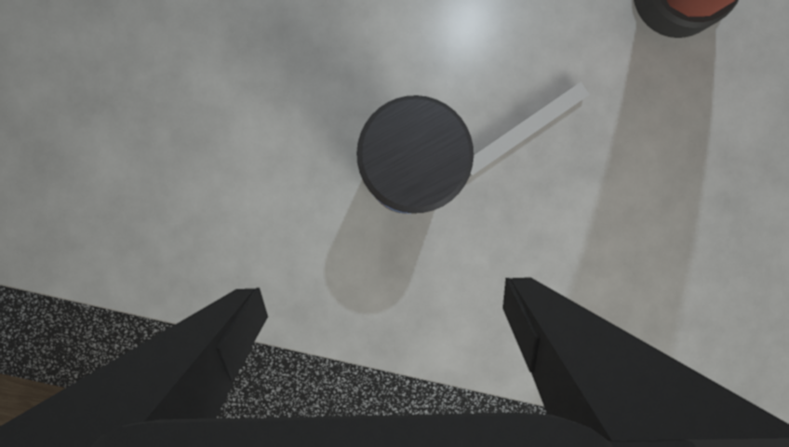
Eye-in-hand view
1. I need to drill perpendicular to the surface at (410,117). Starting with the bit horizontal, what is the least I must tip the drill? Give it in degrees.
90
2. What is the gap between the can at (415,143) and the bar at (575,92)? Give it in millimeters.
17
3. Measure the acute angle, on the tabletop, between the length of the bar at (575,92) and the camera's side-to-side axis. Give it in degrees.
34
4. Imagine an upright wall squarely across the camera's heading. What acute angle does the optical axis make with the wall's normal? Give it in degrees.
88
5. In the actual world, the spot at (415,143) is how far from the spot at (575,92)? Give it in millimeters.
198
